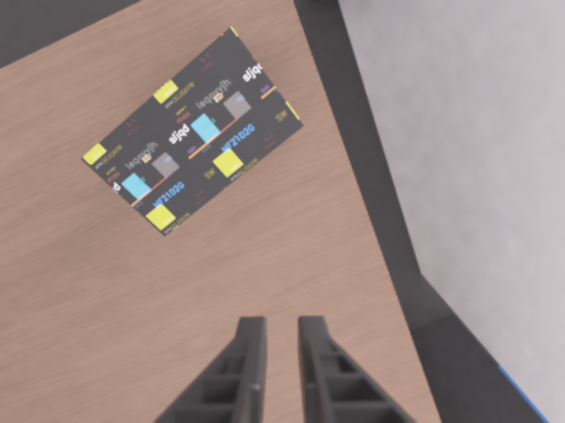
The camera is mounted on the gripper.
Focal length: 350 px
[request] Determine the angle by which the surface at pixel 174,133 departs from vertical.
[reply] 90°.
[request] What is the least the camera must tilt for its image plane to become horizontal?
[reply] 24°.
